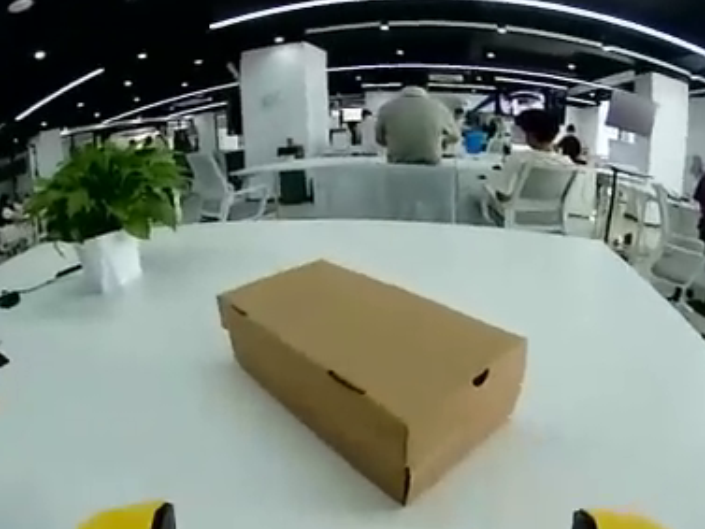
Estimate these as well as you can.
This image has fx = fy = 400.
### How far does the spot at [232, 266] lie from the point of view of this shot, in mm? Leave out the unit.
824

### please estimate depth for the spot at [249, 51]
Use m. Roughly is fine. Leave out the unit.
5.14

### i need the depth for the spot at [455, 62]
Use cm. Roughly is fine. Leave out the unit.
623

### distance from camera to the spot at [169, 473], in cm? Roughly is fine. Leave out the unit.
29

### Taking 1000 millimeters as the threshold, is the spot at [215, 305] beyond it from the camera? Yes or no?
no

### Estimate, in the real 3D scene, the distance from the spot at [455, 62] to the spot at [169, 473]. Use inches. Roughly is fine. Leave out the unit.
289

